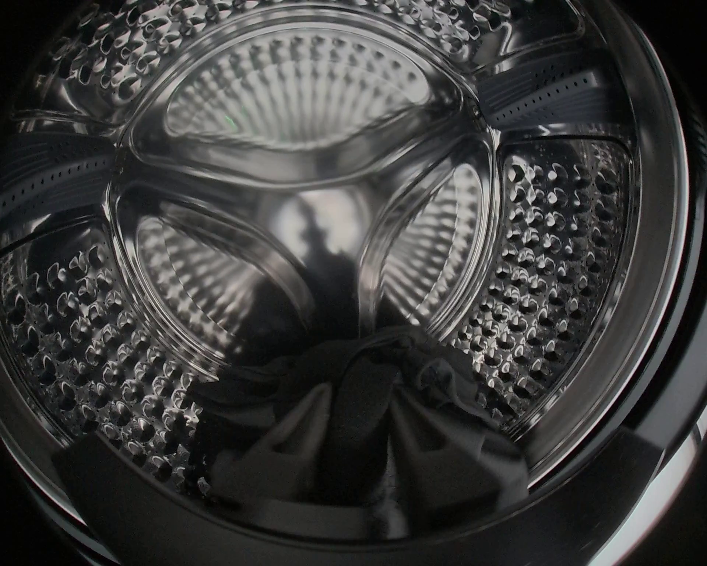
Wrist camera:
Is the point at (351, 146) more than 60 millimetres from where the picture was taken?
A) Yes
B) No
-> A
